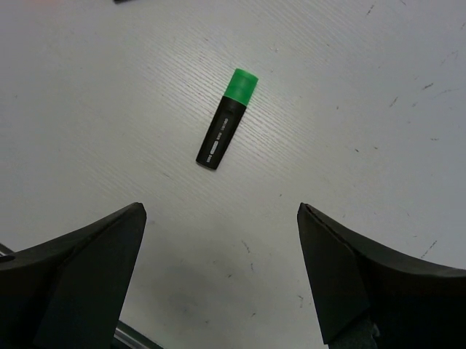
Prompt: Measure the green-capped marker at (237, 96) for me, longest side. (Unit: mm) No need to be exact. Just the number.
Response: 104

